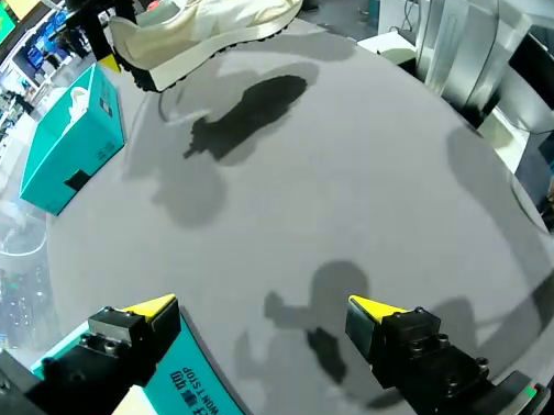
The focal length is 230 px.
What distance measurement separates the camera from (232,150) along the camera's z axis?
375 mm

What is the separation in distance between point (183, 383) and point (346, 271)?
0.775 ft

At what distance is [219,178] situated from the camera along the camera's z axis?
0.358 m

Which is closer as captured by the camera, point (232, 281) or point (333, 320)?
point (333, 320)

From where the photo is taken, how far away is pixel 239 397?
229mm

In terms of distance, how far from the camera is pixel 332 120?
36.7 cm

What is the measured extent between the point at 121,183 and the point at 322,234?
40.1 cm

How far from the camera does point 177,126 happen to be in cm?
42.7

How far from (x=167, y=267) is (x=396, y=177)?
1.205 ft

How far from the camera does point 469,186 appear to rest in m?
0.283

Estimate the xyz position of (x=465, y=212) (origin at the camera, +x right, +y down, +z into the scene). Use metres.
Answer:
(0.290, 0.004, 0.271)

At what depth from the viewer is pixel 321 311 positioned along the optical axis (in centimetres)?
26.2

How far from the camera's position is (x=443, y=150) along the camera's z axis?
31.4 centimetres

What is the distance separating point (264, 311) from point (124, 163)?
16.42 inches

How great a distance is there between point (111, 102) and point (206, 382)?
0.684m

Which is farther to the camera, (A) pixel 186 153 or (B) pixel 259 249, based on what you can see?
(A) pixel 186 153

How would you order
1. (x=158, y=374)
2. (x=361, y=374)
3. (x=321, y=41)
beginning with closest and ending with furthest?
1. (x=158, y=374)
2. (x=361, y=374)
3. (x=321, y=41)

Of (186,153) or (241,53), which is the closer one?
(186,153)

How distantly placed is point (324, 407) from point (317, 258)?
0.206 metres

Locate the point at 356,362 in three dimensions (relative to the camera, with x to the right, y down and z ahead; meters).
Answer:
(0.100, 0.191, 0.228)

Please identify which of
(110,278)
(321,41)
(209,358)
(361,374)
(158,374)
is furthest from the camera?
(321,41)

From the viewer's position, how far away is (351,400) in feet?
0.682

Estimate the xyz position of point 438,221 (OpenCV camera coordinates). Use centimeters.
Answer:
(23.1, 1.7, 27.6)
